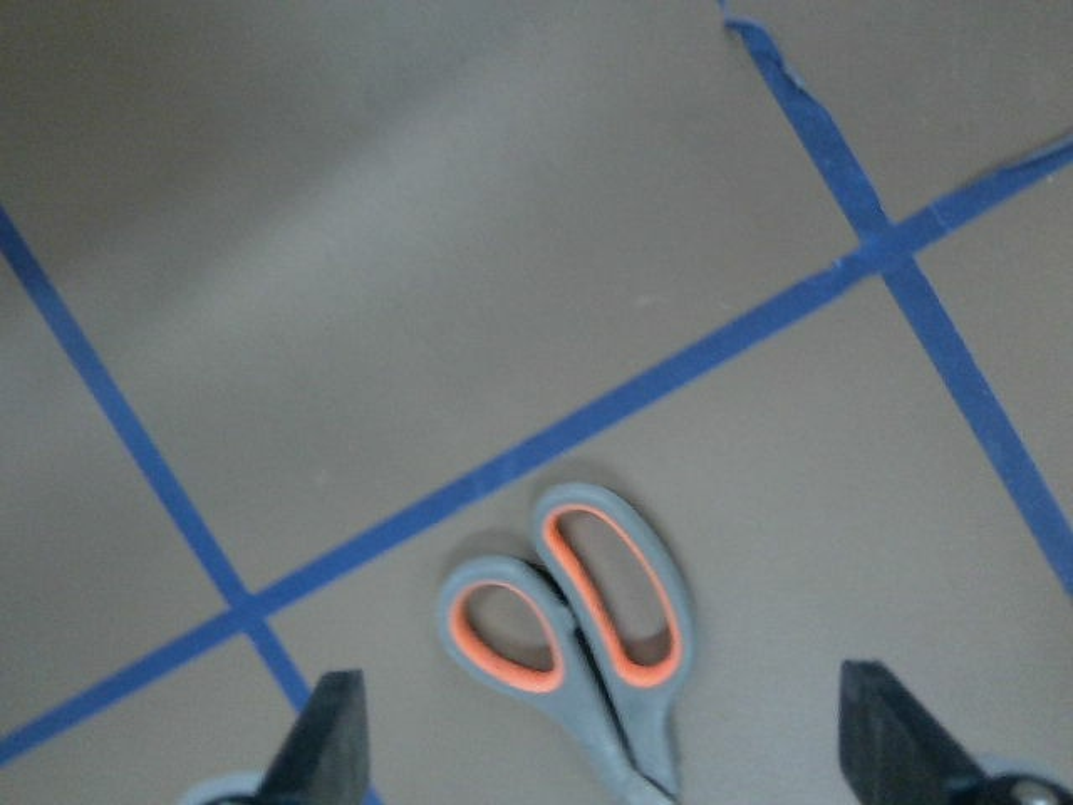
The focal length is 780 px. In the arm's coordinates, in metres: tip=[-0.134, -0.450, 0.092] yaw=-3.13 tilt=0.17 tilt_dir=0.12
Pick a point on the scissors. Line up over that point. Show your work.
Scissors: at (612, 700)
Spot straight below the gripper: (627, 554)
Offset right in the picture ≈ -0.006 m
Offset up in the picture ≈ -0.048 m
Picture right, in the arm's axes = (cos(yaw), sin(yaw)) = (cos(-3.13), sin(-3.13)) = (-1.000, -0.012)
Picture up, in the arm's axes = (-sin(yaw), cos(yaw)) = (0.012, -1.000)
Move = offset right · picture right + offset up · picture up = -0.006 · (-1.000, -0.012) + (-0.048) · (0.012, -1.000) = (0.005, 0.048) m
New position = tip + move = (-0.134, -0.450) + (0.005, 0.048) = (-0.129, -0.402) m
Distance to move = √(0.005² + 0.048²) = 0.048 m
Already lined up (within 0.02 m)? 0.048 ≥ 0.02, so no
